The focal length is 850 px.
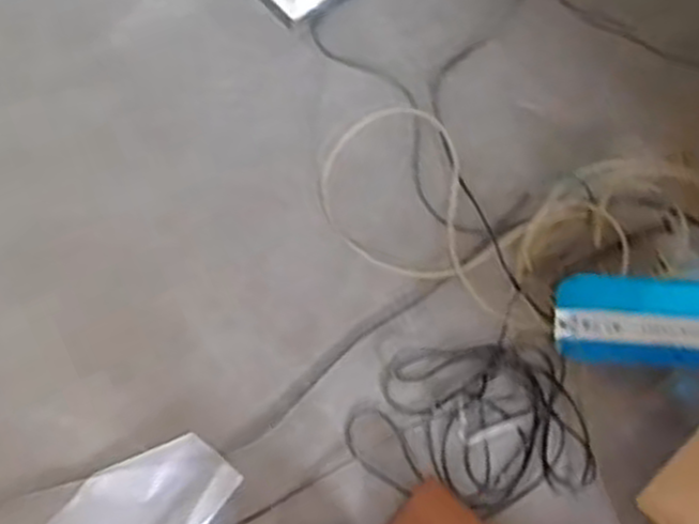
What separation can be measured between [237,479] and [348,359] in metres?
0.284

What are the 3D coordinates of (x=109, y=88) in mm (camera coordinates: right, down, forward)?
(-481, -349, 1667)

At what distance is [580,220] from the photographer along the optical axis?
5.355 ft

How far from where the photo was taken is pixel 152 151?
1.637 m

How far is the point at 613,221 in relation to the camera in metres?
1.605

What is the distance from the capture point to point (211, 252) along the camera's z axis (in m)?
1.590

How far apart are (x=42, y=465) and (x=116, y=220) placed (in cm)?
45.8

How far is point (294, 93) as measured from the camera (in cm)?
168.4

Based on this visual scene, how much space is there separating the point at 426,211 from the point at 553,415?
0.439 metres

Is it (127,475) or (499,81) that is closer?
(127,475)

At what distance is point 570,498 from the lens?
1492 millimetres

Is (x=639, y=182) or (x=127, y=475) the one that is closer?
(x=127, y=475)

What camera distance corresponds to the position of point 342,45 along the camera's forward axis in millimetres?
1775

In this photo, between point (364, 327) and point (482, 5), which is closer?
point (364, 327)

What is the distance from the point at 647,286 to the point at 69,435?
1034 mm

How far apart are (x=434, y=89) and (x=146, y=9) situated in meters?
0.619

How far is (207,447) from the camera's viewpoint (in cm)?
149.4

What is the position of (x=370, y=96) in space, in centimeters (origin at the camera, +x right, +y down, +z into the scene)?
(4.3, -33.8, 172.3)

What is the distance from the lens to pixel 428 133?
1.694m

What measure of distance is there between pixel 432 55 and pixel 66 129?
76.4 centimetres

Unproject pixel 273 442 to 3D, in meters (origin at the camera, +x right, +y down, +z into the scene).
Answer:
(-0.134, 0.313, 1.507)
